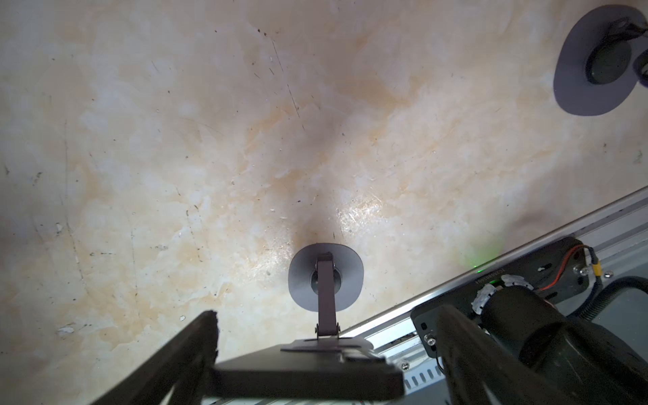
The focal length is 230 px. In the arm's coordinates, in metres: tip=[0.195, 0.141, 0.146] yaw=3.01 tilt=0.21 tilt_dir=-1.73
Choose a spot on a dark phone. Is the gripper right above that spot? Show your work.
Dark phone: at (308, 376)
Spot straight below the gripper: (325, 327)
Offset right in the picture ≈ -0.005 m
Offset up in the picture ≈ 0.002 m
Picture right, in the arm's axes = (cos(yaw), sin(yaw)) = (cos(3.01), sin(3.01)) = (-0.991, 0.131)
Picture up, in the arm's axes = (-sin(yaw), cos(yaw)) = (-0.131, -0.991)
Move = offset right · picture right + offset up · picture up = -0.005 · (-0.991, 0.131) + 0.002 · (-0.131, -0.991) = (0.005, -0.003) m
New position = tip + move = (0.195, 0.141) + (0.005, -0.003) = (0.200, 0.138) m
Length of the move = √(0.005² + (-0.003)²) = 0.006 m
Lined up (within 0.02 m)? 0.006 < 0.02, so yes
